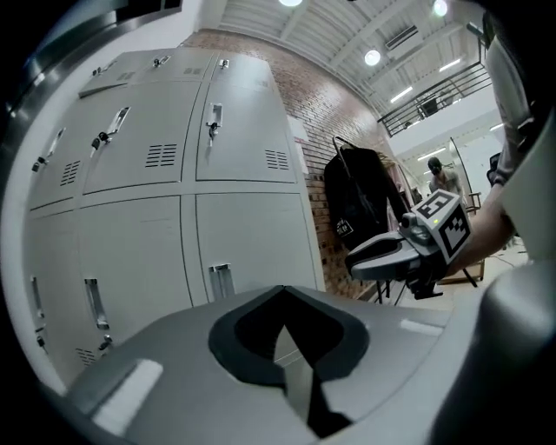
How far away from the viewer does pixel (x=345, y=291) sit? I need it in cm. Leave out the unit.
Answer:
94.9
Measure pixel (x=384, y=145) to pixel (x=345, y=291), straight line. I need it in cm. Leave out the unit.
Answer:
391.9
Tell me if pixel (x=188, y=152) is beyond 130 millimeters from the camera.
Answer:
Yes
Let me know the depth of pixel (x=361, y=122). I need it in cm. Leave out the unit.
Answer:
215.7
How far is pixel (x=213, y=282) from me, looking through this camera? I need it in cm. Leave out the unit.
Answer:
22.5
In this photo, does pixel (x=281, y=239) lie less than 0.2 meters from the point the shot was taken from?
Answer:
No
